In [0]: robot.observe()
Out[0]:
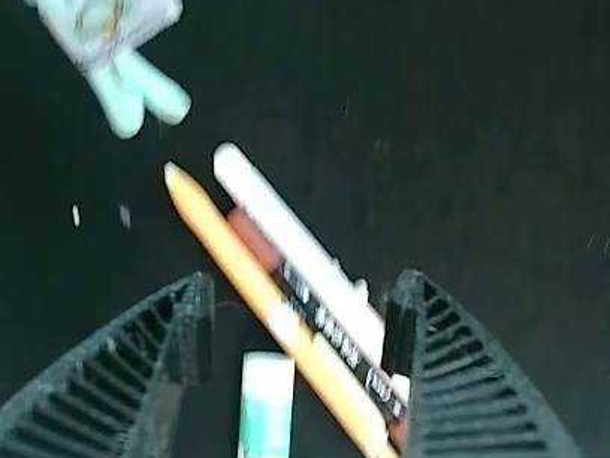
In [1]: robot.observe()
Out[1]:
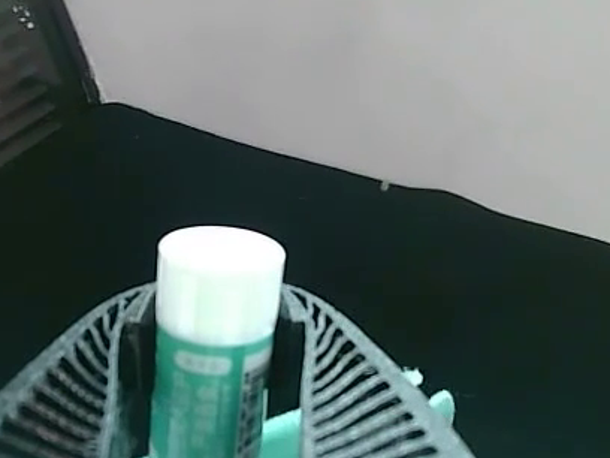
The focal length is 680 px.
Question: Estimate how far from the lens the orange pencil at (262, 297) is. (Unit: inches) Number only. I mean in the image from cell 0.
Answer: 11.2

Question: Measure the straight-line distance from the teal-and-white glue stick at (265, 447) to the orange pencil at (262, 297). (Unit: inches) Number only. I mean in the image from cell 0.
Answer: 2.3

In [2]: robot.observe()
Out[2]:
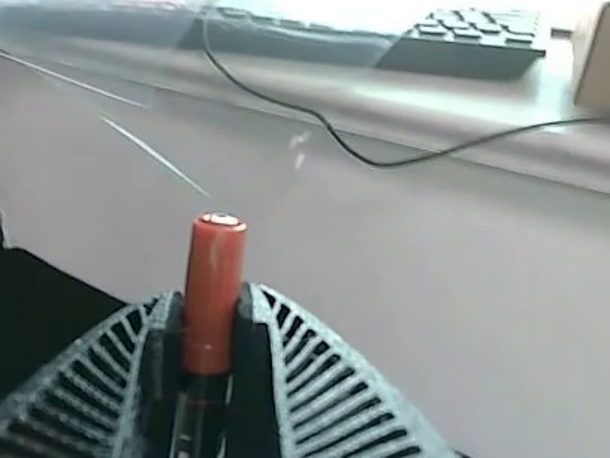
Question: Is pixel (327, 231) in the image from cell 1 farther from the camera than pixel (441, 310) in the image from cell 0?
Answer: Yes.

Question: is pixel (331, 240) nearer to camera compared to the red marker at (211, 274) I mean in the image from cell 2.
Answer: No.

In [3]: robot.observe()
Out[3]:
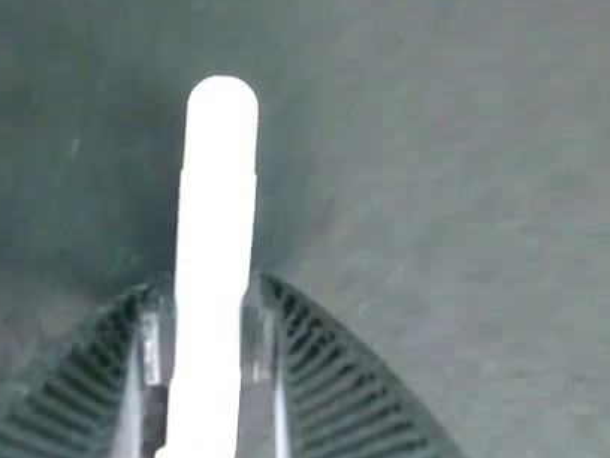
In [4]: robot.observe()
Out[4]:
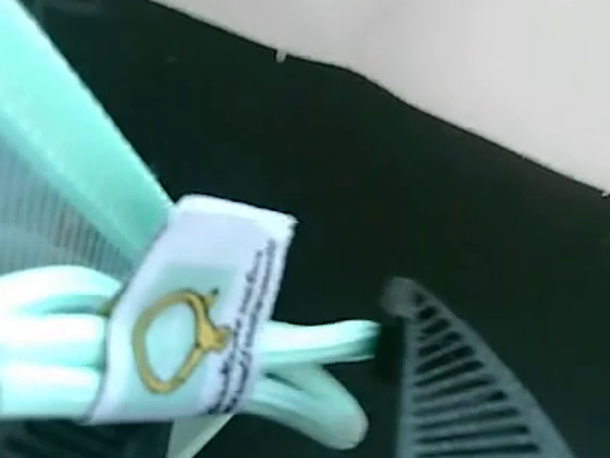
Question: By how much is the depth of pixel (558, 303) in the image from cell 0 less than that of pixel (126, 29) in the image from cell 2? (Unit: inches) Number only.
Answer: 6.5

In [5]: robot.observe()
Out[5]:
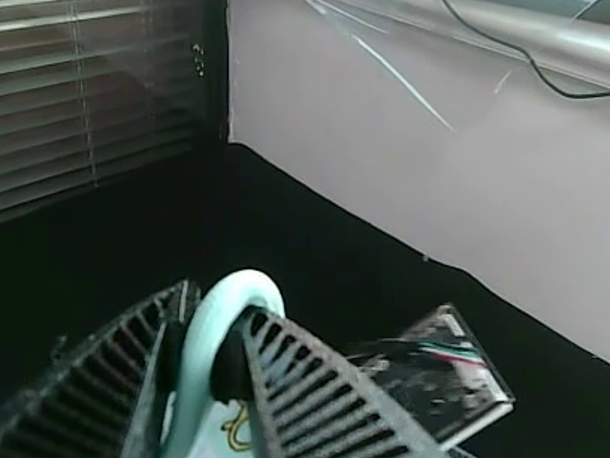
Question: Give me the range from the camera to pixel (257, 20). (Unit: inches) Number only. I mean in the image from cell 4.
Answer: 15.3

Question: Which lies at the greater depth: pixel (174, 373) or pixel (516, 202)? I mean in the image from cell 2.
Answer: pixel (516, 202)

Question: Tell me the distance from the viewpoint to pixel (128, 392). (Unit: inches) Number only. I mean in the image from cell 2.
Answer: 4.0

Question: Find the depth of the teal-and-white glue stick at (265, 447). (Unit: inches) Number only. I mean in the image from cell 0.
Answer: 10.7

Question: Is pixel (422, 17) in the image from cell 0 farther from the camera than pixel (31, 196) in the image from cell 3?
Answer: Yes.

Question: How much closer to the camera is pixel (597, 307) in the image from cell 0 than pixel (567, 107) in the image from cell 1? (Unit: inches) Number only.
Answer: 6.6

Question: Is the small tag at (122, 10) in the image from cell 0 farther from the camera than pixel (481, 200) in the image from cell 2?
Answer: No.

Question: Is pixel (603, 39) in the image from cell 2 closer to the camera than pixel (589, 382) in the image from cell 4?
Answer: No.

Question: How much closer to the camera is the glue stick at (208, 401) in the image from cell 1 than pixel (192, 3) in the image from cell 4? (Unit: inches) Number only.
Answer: 11.3

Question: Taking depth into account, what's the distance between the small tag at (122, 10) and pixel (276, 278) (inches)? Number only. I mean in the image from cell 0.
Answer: 5.5

